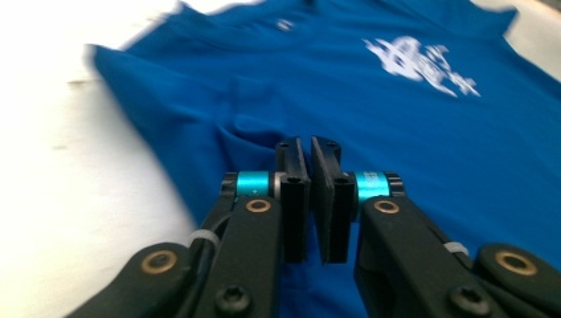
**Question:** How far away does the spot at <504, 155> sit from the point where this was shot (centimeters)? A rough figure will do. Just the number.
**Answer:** 19

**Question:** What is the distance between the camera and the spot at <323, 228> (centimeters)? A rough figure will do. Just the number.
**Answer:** 9

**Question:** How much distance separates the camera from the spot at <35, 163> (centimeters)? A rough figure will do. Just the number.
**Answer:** 13

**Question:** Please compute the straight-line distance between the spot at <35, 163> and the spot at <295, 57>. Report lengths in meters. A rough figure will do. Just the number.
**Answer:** 0.16

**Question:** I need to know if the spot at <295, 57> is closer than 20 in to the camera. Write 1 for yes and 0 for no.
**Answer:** 1

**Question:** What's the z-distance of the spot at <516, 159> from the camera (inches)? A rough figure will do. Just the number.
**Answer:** 8

